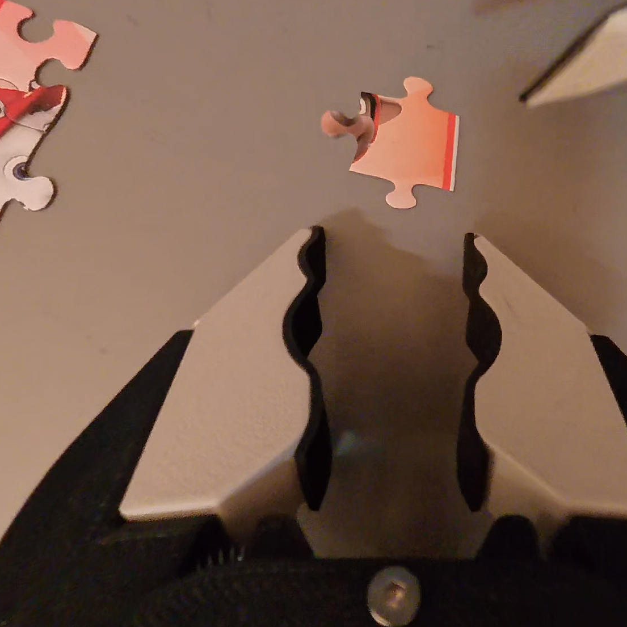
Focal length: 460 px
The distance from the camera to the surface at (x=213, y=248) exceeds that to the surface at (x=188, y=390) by 7 centimetres.
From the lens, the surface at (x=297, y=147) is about 16 centimetres away.
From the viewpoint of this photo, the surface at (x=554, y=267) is 16 centimetres away.
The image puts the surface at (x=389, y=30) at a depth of 17 centimetres.
